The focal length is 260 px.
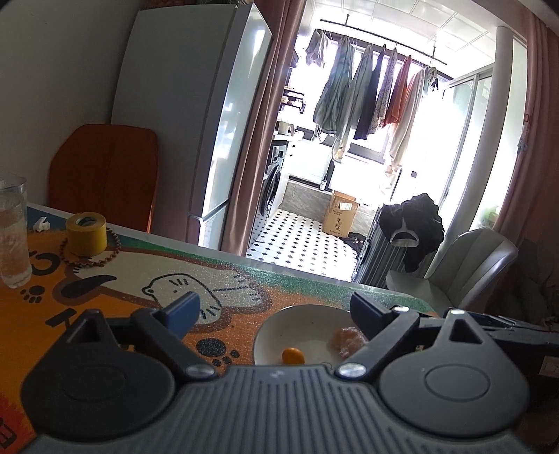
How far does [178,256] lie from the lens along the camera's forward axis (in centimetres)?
44.7

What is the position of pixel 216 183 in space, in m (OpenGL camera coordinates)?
(-0.237, 0.201, -1.014)

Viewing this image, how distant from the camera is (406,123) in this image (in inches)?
75.16

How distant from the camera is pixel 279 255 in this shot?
2074 millimetres

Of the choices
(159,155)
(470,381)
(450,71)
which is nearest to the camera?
(470,381)

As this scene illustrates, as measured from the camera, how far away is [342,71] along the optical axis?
1.914m

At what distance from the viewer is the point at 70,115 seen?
26.39 inches

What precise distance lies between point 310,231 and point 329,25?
219.3 cm

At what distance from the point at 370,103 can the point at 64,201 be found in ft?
7.434

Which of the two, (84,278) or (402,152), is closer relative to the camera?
(84,278)

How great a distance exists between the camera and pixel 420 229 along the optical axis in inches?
53.18

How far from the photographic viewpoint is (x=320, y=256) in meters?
2.234

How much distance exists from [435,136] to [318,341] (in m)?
2.353

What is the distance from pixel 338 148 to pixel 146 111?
1.727 meters

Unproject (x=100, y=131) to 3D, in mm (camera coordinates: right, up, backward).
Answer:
(-670, 388, -773)

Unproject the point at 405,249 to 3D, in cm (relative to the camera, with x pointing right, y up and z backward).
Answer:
(78.1, -9.5, -142.1)

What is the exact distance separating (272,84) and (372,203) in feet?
6.755

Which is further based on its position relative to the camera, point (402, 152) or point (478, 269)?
point (402, 152)

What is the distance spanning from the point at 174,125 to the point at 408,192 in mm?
2495

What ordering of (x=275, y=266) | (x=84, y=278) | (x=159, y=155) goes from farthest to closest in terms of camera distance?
(x=159, y=155) → (x=275, y=266) → (x=84, y=278)

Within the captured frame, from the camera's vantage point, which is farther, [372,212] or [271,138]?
[372,212]

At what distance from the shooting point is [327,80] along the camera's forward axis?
198.5 cm

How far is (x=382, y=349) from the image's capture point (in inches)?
2.69
